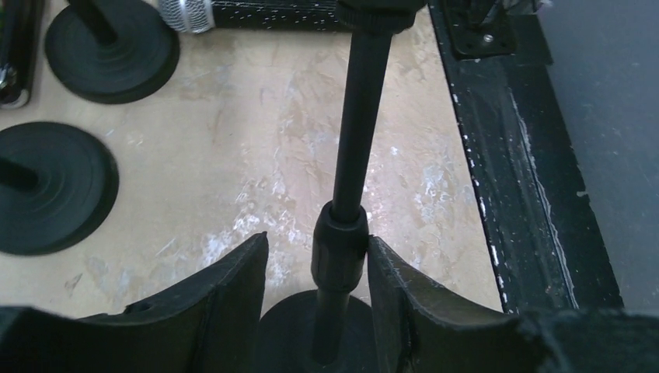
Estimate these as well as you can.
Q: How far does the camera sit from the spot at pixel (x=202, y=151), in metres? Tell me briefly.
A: The distance between the lens and the spot at pixel (x=202, y=151) is 0.295 m.
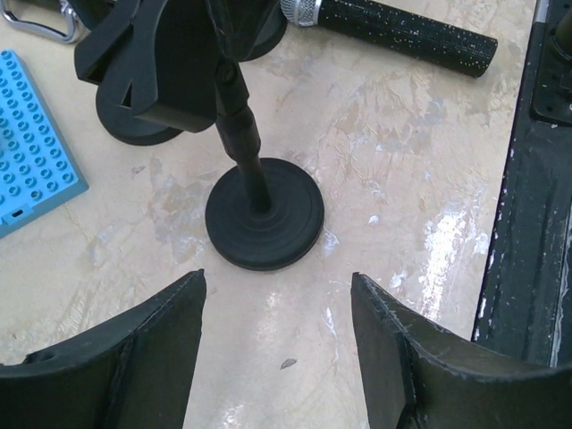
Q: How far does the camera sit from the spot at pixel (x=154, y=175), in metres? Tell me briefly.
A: The distance between the lens and the spot at pixel (x=154, y=175) is 0.389 m.
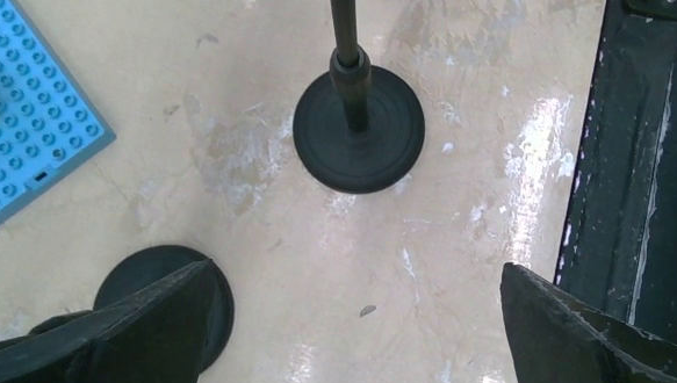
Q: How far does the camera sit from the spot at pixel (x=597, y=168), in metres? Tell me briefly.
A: The distance between the lens and the spot at pixel (x=597, y=168) is 0.397 m.
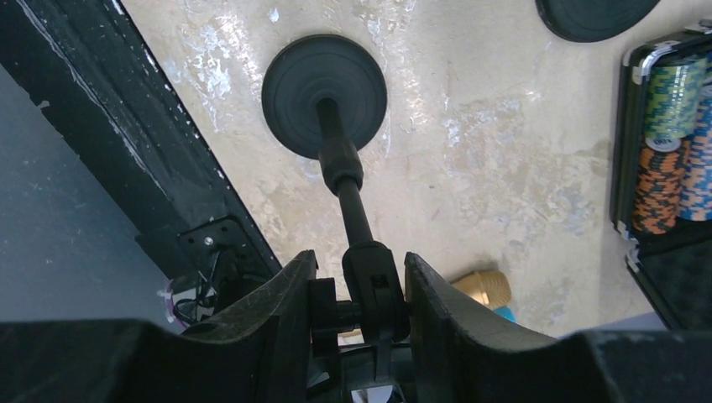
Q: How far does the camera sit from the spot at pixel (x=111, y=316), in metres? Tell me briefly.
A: The distance between the lens and the spot at pixel (x=111, y=316) is 0.447 m.
